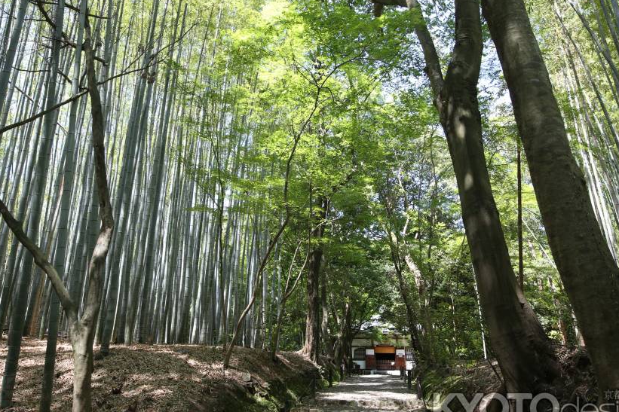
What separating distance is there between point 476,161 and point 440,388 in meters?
4.30

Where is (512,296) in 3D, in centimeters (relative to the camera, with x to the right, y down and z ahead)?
(127, 57, 274)

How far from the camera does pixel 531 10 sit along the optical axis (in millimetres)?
5881

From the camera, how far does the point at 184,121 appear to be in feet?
22.7

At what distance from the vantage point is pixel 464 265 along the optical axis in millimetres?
9307

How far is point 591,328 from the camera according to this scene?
6.72ft

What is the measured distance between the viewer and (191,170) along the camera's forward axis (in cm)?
720

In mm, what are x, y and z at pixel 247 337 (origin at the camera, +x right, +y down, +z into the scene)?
(-1357, 2859, 9419)

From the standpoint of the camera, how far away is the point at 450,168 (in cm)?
1002

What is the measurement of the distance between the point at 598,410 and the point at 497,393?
3.59 feet

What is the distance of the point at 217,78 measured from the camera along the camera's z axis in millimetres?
6450

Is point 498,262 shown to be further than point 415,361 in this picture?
No

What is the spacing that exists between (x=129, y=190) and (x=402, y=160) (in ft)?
21.1

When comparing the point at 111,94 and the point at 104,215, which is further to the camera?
the point at 111,94

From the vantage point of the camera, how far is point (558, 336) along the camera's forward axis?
9959mm

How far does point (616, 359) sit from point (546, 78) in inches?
59.6

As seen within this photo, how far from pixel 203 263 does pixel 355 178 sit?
350 cm

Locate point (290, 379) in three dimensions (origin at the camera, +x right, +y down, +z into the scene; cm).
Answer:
(-33, 298, 745)

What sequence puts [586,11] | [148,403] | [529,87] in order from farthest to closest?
[586,11], [148,403], [529,87]

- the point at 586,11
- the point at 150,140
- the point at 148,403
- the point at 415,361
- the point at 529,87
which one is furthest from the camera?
the point at 415,361

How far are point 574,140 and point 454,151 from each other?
417 centimetres

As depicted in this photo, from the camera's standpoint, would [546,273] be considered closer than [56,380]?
No

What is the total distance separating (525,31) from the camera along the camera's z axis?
2565 millimetres
